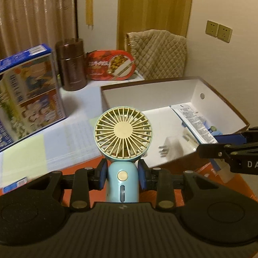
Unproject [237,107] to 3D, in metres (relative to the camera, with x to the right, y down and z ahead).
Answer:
(0.634, -0.120, 0.688)

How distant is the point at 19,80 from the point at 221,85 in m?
0.947

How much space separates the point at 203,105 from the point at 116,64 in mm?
371

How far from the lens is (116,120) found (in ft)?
0.500

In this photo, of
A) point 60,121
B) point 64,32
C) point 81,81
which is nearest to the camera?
point 60,121

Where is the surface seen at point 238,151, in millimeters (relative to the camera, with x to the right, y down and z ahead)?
(111, 23, 119)

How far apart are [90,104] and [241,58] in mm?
786

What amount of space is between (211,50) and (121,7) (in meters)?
0.566

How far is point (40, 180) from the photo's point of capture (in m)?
0.075

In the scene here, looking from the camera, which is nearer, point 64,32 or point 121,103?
point 121,103

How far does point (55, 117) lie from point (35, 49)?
20.9 cm

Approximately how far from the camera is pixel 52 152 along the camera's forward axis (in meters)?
0.346

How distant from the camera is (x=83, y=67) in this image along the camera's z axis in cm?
51.0

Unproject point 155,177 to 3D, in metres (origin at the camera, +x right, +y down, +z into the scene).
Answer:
(0.020, 0.036, 0.103)

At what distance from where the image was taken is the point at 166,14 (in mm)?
611

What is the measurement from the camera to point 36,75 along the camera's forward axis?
282 millimetres

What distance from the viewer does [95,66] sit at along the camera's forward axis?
0.558 m

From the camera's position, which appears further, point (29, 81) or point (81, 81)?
point (81, 81)

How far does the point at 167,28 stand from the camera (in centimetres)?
67.8

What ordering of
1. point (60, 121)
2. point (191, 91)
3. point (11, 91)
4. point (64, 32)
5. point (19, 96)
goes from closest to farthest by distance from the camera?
point (11, 91), point (19, 96), point (60, 121), point (191, 91), point (64, 32)

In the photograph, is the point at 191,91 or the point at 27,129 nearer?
the point at 27,129

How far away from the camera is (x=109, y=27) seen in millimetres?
627

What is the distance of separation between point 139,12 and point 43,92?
574 millimetres
